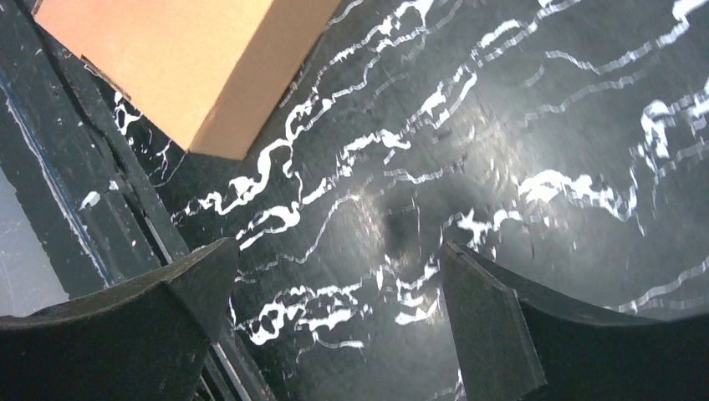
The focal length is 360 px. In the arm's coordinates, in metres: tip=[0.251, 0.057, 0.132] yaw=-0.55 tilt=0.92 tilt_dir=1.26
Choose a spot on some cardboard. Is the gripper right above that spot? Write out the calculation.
Cardboard: at (200, 62)
Going straight down, the gripper lands at: (390, 229)
Error right in the picture ~ -0.112 m
Error up in the picture ~ 0.112 m
Picture right, in the arm's axes = (cos(yaw), sin(yaw)) = (cos(-0.55), sin(-0.55)) = (0.853, -0.523)
Picture up, in the arm's axes = (-sin(yaw), cos(yaw)) = (0.523, 0.853)
Move = error right * picture right + error up * picture up = -0.112 * (0.853, -0.523) + 0.112 * (0.523, 0.853) = (-0.037, 0.154) m
New position = tip + move = (0.251, 0.057) + (-0.037, 0.154) = (0.214, 0.211) m
Distance to move = sqrt((-0.037)**2 + 0.154**2) = 0.158 m
Lined up (within 0.02 m)? 0.158 >= 0.02, so no
